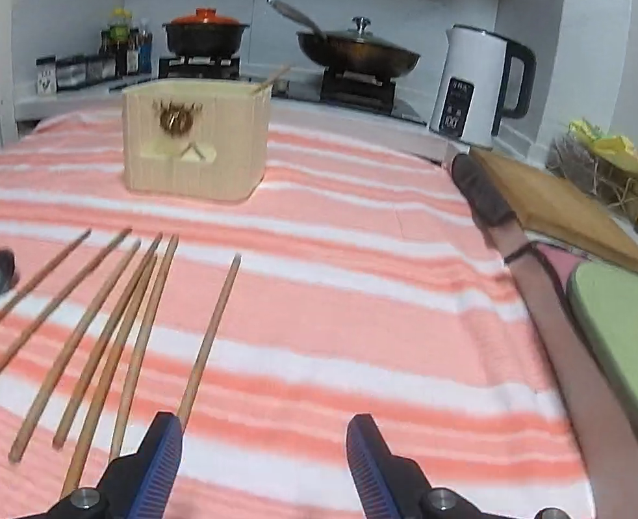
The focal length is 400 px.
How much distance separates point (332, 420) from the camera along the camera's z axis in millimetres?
215

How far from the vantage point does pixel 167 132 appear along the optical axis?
40.5cm

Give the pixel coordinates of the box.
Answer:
(198,144)

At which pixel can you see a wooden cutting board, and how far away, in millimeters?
(562, 196), 489 millimeters

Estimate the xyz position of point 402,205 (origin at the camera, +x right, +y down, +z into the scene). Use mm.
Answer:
(108, -70, 506)

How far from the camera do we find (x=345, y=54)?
854mm

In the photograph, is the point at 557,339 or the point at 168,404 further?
the point at 557,339

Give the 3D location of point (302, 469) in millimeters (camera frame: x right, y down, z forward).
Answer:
(-6, 107, 184)

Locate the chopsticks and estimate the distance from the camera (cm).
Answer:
(121,337), 23.5 cm

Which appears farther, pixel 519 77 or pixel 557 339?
pixel 519 77

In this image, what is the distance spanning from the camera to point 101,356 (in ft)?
0.728

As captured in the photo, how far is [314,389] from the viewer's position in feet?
0.767

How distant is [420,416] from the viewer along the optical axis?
227mm

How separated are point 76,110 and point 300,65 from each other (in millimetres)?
745

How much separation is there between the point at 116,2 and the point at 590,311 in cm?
152.7

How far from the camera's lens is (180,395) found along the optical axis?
21.0 centimetres

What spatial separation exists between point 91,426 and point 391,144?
2.339 feet

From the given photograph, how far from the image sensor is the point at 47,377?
0.637 feet

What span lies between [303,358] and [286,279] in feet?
0.292

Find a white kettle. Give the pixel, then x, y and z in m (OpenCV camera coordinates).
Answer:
(477,86), at (0.314, -0.340, 0.682)
